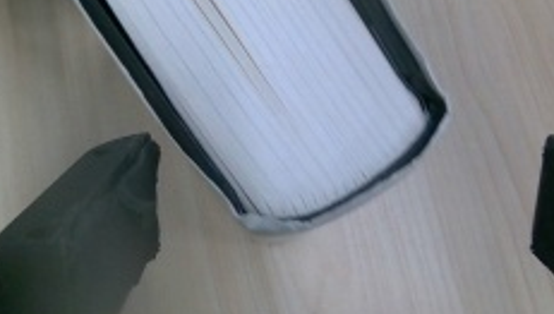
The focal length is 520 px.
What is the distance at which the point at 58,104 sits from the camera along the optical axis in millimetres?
297

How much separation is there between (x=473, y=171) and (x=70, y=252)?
0.269 metres

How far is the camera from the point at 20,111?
295 millimetres

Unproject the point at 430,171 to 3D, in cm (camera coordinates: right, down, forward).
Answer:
(8.8, 0.8, 29.6)

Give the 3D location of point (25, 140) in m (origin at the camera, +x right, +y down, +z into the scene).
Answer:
(-0.138, -0.010, 0.292)

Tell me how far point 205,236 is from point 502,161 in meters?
0.175

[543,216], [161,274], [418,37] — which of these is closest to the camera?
[543,216]

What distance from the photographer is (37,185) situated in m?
0.288

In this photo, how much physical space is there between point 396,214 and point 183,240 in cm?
11.8

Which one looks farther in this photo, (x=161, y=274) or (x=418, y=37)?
(x=418, y=37)

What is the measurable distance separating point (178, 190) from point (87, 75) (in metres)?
0.085

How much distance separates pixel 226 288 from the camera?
281 mm

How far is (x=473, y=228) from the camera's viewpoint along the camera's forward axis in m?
0.290

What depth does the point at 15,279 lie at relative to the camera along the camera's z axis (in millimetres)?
66

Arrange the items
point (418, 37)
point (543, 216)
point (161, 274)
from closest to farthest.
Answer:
1. point (543, 216)
2. point (161, 274)
3. point (418, 37)

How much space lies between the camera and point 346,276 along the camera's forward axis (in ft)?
0.931

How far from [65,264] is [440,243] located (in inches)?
10.00

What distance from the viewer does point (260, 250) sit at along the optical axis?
0.285 metres

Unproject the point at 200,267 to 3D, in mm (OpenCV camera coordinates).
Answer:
(-40, 58, 282)

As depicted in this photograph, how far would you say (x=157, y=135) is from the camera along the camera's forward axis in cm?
29.6

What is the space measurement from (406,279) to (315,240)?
5.4 cm

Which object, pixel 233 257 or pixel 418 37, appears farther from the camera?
pixel 418 37

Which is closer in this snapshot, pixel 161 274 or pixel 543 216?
pixel 543 216
